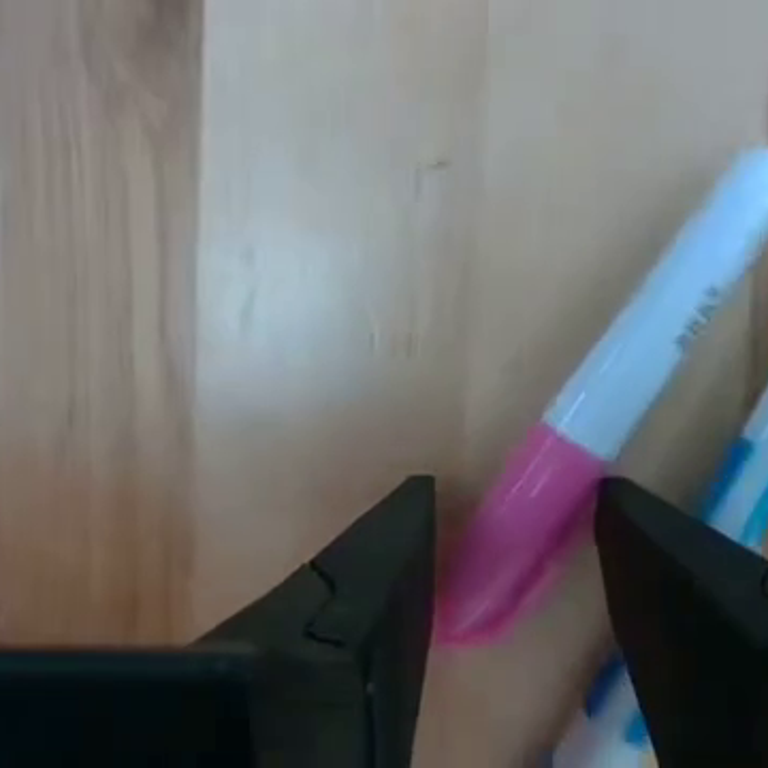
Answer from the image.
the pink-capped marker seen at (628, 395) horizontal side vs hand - right
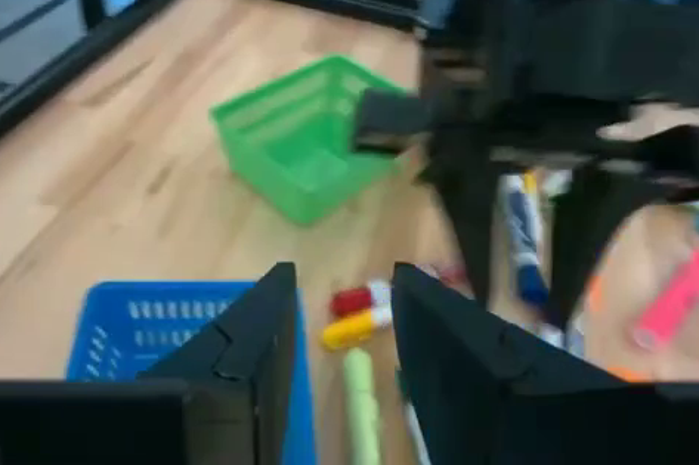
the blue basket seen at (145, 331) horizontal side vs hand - left
